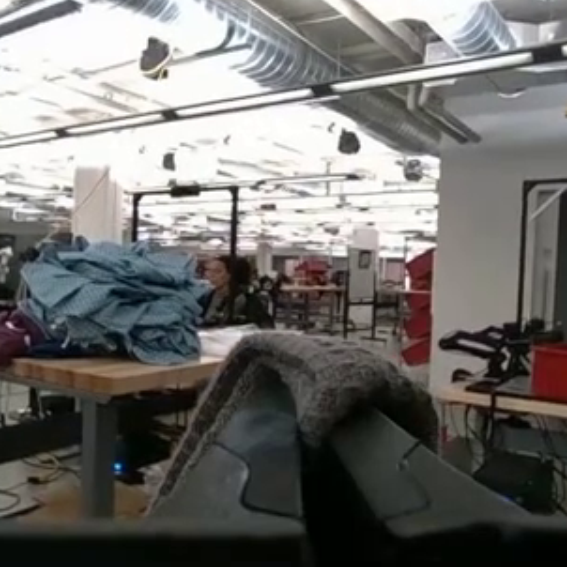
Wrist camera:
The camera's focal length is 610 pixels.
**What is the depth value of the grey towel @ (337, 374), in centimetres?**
Somewhere near 9.3 centimetres.

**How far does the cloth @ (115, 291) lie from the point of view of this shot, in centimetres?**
Roughly 176.0 centimetres from the viewpoint.

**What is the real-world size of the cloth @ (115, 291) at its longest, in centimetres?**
Around 52.8 centimetres, longest side.

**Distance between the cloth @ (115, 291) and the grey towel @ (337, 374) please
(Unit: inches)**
About 67.0 inches.

